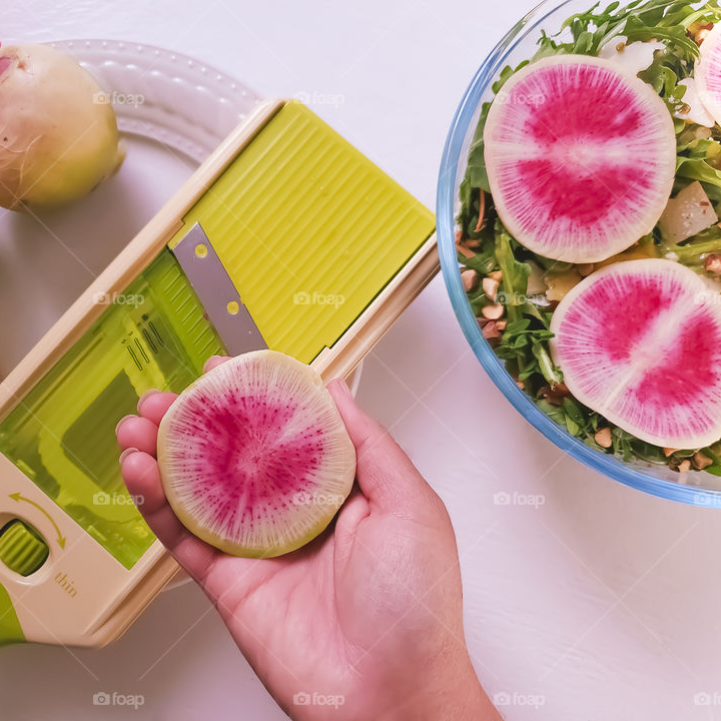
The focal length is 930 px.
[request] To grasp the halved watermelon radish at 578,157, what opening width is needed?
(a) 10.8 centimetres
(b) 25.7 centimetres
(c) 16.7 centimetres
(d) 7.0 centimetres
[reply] d
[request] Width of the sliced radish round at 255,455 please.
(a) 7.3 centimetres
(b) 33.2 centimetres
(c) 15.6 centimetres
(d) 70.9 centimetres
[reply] a
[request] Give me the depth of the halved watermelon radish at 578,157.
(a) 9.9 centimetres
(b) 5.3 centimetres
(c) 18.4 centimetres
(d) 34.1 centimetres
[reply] d
